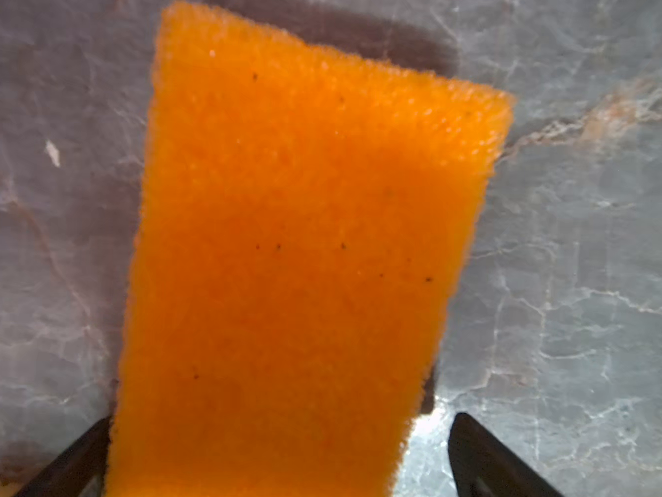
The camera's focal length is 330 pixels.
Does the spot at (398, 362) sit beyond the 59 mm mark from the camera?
yep
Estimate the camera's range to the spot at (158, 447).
I'd say 7.2 cm.
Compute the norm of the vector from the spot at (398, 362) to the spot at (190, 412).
Approximately 4.8 cm.
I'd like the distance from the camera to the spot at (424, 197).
That's 7.3 cm.
